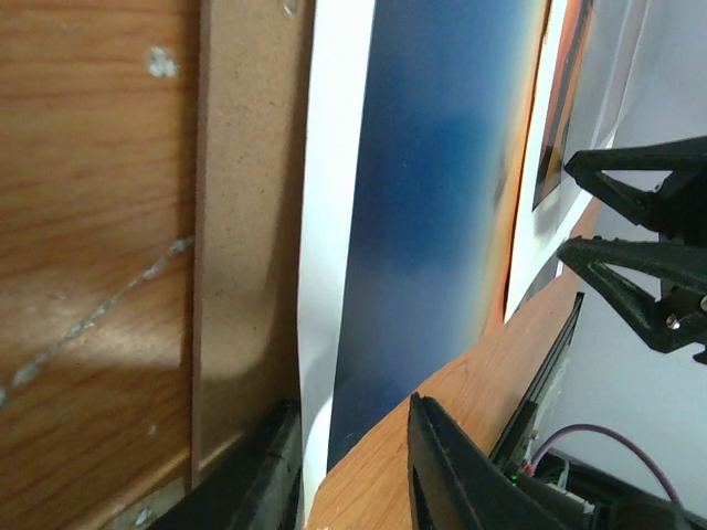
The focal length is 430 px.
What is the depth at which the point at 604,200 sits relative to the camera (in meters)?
0.252

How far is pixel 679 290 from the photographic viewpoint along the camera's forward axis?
0.206 meters

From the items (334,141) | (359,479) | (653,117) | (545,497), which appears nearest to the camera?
(334,141)

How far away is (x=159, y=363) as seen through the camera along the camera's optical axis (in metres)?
0.068

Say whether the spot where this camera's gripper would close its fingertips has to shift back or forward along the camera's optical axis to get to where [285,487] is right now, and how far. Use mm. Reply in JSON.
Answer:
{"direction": "back", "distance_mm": 17}

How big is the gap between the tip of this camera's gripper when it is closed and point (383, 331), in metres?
0.035

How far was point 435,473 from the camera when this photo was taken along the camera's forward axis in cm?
6.8

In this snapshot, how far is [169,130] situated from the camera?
5.9cm

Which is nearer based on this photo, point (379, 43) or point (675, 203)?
point (379, 43)

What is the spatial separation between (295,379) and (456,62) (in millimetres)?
92

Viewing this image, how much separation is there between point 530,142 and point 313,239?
141 millimetres

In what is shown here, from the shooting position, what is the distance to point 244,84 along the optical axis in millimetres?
64

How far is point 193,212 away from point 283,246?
0.020 metres

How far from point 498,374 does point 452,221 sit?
17.1cm

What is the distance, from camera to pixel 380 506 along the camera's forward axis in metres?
0.169

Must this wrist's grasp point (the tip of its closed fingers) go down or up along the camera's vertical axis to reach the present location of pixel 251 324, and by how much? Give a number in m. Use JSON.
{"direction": "up", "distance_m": 0.024}

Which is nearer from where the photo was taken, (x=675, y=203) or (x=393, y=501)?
(x=393, y=501)

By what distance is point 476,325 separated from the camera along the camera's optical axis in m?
0.201

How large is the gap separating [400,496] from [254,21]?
0.185 m

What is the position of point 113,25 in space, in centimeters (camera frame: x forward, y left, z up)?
(5.0, 2.7, 2.8)

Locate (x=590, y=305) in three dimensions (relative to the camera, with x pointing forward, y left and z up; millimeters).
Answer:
(558, -313, -51)

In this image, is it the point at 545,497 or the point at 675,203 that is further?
the point at 545,497

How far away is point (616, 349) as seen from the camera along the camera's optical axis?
55.8 centimetres

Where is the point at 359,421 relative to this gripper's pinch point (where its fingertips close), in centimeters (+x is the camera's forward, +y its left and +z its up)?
(3.3, -0.2, -1.1)

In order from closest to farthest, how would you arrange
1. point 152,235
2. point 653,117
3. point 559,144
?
point 152,235 < point 559,144 < point 653,117

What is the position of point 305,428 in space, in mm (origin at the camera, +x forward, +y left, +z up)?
(103, 11, -39)

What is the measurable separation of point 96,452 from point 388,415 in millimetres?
102
